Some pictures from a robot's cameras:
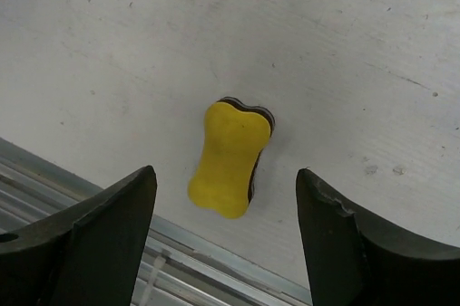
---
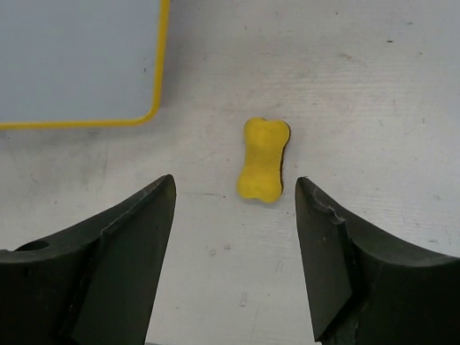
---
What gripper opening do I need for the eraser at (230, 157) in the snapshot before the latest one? 34 millimeters
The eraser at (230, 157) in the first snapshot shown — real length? 70 millimeters
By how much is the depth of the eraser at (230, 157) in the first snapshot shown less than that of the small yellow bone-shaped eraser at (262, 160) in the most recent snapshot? 91 millimeters
